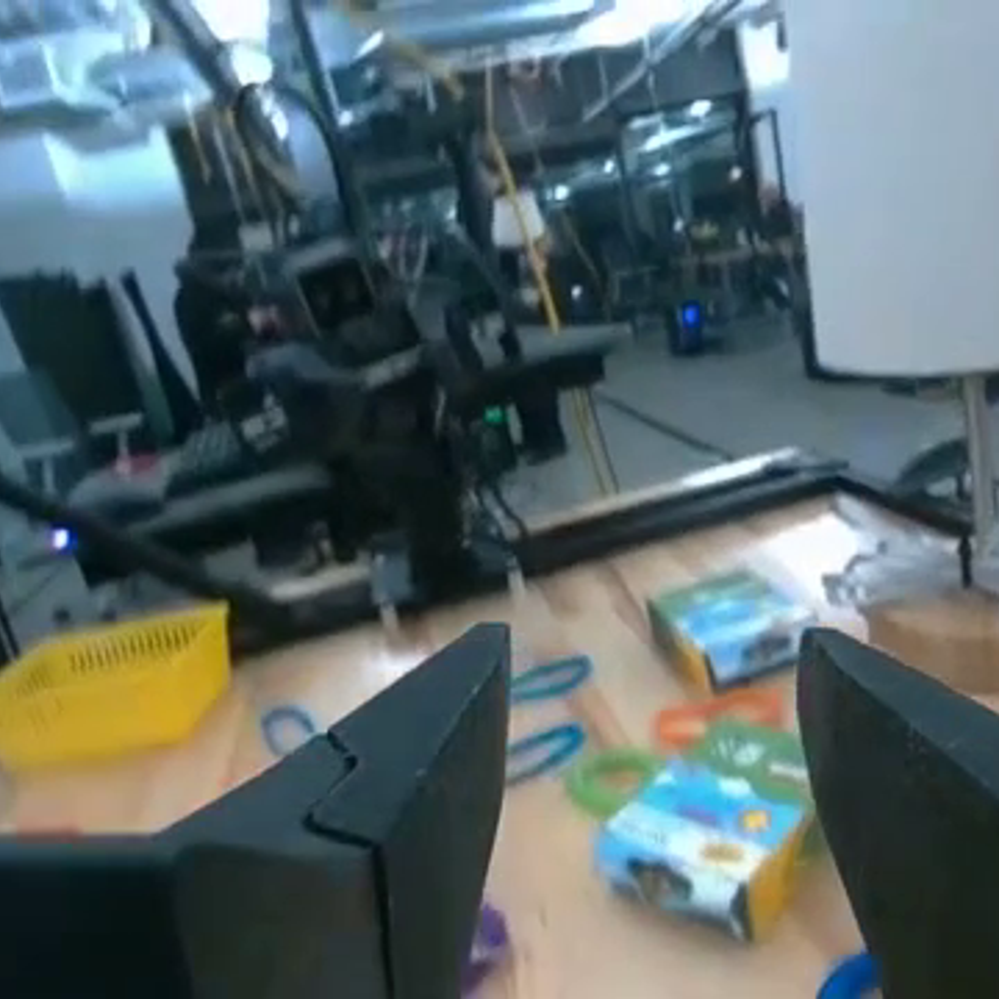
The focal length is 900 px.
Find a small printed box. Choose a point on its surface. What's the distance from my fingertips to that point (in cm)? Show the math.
Where the fingertips would meet: pixel (675, 656), depth ~ 10.9 cm
Small printed box: pixel (695, 850), depth ~ 35.3 cm
Forward = object depth - fingertip depth = 35.3 - 10.9 = 24.4 cm
Right of the fingertips ~ 3.2 cm
Down from the fingertips ~ 11.8 cm
Distance = sqrt(forward**2 + right**2 + down**2) = sqrt(24.4**2 + 3.2**2 + 11.8**2) = 27.3 cm
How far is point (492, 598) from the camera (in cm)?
74.3
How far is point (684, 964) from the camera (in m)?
0.334
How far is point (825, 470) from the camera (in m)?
0.835
